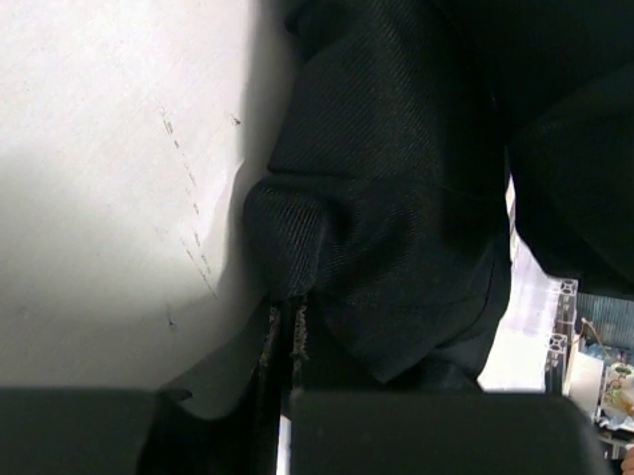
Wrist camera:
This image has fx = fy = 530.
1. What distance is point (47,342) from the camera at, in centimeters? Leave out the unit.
9.1
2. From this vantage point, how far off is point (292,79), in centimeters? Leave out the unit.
14.6
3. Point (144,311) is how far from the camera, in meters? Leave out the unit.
0.109
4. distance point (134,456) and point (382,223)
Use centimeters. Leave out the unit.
11.2
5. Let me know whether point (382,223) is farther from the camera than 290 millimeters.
No.
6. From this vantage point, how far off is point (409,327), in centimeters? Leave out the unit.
16.5
